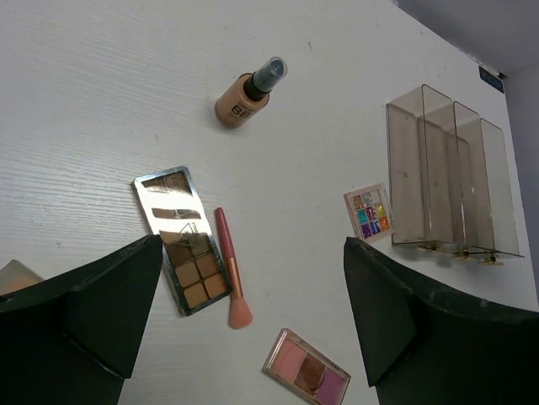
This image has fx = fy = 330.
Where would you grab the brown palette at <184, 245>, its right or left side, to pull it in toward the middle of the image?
right
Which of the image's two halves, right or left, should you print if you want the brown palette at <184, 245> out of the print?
right
